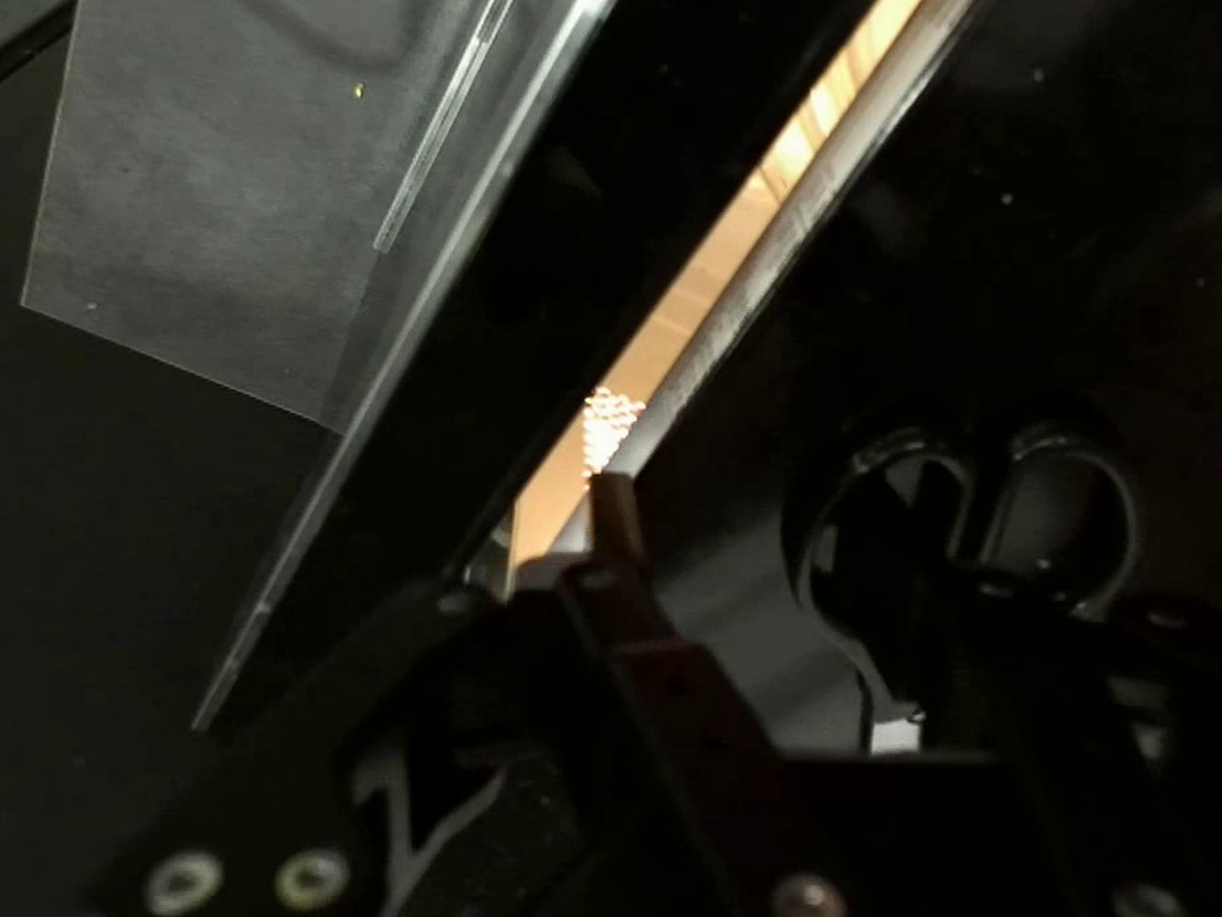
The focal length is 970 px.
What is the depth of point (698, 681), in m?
0.098
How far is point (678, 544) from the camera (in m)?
0.180
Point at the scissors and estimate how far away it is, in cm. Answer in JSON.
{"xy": [1006, 503], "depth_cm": 15.6}
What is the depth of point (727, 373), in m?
0.156
